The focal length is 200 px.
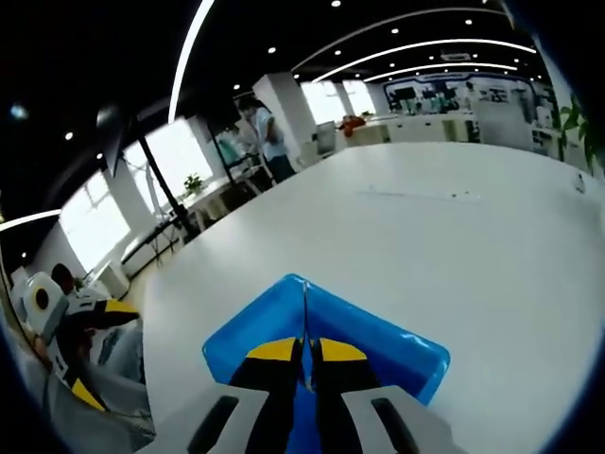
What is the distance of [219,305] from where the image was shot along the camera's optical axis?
0.281 m

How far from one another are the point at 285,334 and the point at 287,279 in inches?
2.39

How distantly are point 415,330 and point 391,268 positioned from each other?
0.091 m

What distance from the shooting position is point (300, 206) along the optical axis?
1.651 feet

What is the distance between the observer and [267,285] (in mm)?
286

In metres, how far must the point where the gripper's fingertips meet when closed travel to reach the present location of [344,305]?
0.036

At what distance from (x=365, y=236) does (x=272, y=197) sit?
452 mm

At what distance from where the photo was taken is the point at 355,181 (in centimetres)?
52.0

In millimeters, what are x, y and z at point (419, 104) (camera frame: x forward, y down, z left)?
(3360, -3280, -2740)

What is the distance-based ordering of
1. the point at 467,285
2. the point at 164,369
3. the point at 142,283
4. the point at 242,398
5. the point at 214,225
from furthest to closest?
the point at 142,283, the point at 214,225, the point at 164,369, the point at 467,285, the point at 242,398

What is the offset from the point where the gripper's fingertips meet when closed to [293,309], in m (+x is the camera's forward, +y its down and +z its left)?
(0.081, 0.012, 0.016)

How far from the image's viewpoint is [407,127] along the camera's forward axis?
73.42 inches

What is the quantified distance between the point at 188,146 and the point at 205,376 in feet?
13.704

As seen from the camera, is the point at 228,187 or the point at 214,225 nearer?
the point at 214,225

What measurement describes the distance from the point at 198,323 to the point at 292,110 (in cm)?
404.3

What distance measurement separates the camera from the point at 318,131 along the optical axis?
6.514 ft

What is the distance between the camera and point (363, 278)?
233 millimetres

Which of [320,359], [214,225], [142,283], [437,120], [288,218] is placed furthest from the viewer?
[142,283]

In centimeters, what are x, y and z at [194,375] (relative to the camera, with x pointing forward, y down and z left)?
(17.8, 16.7, 13.7)

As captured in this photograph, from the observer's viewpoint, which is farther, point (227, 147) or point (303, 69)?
point (303, 69)

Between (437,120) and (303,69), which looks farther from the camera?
(303,69)

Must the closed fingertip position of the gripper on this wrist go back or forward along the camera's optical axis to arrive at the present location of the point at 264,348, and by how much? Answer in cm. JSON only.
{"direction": "back", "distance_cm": 4.3}

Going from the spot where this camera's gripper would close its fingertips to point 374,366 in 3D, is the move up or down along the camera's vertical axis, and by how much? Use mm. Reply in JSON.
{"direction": "down", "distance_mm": 42}

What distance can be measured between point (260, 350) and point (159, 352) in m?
0.291

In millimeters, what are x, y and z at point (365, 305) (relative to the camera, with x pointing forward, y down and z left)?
(199, 68, -65)

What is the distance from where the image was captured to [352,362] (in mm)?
73

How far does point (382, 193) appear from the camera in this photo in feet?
1.324
